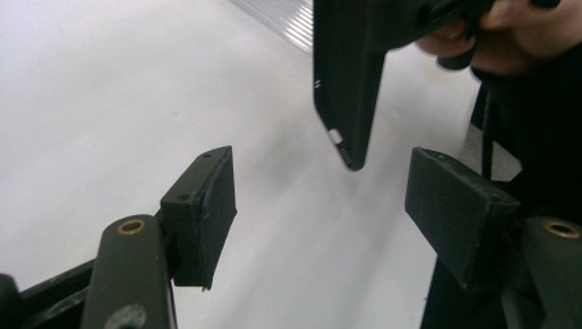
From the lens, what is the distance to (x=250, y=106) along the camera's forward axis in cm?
27.5

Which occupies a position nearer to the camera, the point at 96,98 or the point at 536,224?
the point at 536,224

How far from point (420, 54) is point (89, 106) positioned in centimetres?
41.7

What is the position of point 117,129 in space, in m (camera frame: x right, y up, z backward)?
(-0.129, 0.026, -0.220)

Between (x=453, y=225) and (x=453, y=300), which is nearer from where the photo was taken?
(x=453, y=225)

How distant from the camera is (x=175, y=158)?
22.4 centimetres

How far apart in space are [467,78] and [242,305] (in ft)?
1.46

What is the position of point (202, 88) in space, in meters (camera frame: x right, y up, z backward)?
(-0.079, 0.068, -0.266)

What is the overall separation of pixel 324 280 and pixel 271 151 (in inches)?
4.40

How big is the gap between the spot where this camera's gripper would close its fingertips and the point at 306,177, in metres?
0.14

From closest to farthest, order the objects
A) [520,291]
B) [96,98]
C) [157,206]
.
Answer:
[520,291] → [157,206] → [96,98]

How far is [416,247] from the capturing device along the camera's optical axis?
0.851ft

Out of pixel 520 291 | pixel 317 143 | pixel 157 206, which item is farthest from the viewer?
pixel 317 143

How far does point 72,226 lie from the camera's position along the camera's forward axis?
17.8 cm

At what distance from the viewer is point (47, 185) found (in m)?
0.18

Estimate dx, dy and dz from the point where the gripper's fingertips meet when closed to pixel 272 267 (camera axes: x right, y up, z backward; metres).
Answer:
(-0.023, -0.070, -0.096)

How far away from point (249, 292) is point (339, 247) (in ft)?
0.26

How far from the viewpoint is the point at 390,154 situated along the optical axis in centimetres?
30.8

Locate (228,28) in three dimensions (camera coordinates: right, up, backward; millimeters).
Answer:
(-67, 147, -319)

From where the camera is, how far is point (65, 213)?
0.18m

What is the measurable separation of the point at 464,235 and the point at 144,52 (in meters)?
0.28

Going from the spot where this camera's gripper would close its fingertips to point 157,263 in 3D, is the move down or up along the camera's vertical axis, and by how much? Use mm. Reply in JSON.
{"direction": "down", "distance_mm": 18}

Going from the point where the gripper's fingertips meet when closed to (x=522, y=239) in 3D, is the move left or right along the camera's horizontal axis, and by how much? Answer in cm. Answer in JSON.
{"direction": "right", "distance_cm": 4.2}

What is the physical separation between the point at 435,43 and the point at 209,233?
231mm

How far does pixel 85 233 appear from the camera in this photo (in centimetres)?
17.9

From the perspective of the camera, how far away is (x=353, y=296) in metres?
0.22

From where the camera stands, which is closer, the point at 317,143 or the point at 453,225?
the point at 453,225
